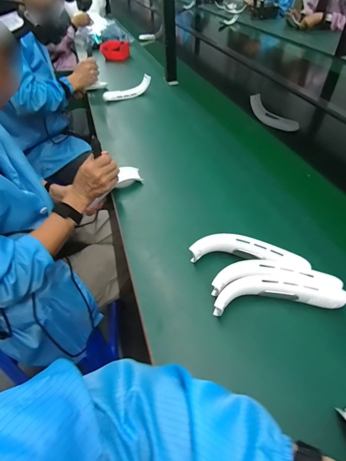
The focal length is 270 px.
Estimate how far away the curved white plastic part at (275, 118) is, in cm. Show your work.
Endpoints: (250, 96), (296, 131)
Physical span ≈ 19.5 cm
Apparent span = √((296 − 250)² + (131 − 96)²) = 58 px
Distance from the camera = focal length × physical span ÷ apparent span = 270 × 19.5 ÷ 58 = 90.8 cm
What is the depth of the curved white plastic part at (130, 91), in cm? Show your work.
Endpoints: (104, 101), (151, 80)
Physical span ≈ 20.6 cm
Apparent span = √((151 − 104)² + (101 − 80)²) = 51 px
Distance from the camera = focal length × physical span ÷ apparent span = 270 × 20.6 ÷ 51 = 109.1 cm
